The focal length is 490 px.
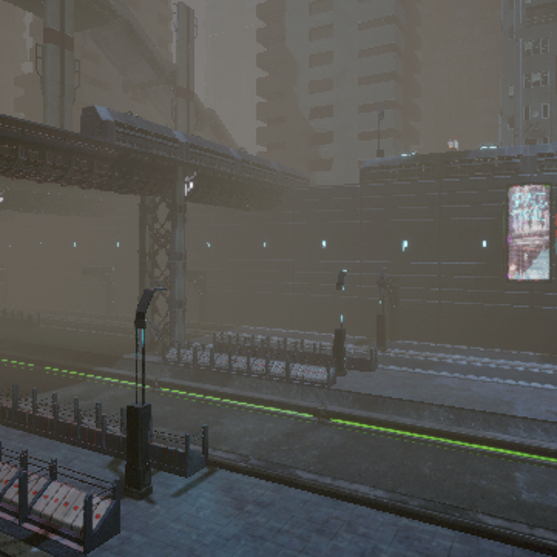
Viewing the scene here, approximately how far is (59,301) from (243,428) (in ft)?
136

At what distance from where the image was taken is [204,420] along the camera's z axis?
23201 millimetres

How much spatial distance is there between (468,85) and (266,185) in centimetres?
5468

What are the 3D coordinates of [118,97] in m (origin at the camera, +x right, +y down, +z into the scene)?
(-18.63, -21.07, 56.09)

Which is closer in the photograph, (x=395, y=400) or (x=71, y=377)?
(x=395, y=400)

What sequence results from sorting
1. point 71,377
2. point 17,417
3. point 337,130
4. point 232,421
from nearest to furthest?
point 17,417 → point 232,421 → point 71,377 → point 337,130

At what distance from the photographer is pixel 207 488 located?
47.3ft

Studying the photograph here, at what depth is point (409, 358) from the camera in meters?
31.4

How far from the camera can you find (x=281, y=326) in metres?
42.7

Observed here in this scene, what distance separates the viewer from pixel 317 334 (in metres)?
40.3

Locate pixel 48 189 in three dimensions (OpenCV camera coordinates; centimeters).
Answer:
(-2011, -792, 4274)

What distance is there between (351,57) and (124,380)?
4200cm

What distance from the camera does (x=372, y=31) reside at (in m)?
51.5

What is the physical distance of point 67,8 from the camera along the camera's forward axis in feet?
113

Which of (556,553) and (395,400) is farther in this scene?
(395,400)

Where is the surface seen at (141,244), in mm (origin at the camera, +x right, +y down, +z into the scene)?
(-8855, -2264, 31751)

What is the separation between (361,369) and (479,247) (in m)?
13.7

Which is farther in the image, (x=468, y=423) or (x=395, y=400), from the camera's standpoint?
(x=395, y=400)

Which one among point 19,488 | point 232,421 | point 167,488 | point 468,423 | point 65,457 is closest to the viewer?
point 19,488

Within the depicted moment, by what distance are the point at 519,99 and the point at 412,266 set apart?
72.0 ft

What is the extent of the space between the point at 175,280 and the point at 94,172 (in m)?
8.83

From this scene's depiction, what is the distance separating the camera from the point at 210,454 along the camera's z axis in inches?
694

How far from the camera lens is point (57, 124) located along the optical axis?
1351 inches
